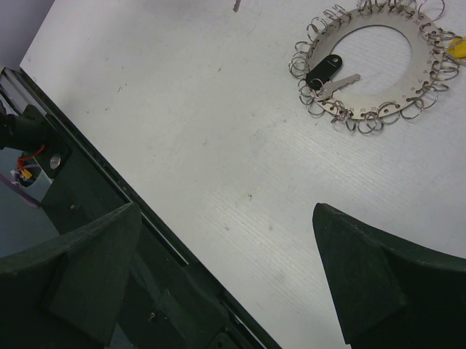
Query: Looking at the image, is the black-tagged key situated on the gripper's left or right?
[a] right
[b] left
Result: [a]
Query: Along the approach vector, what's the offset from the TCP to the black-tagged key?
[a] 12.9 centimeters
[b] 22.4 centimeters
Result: [b]
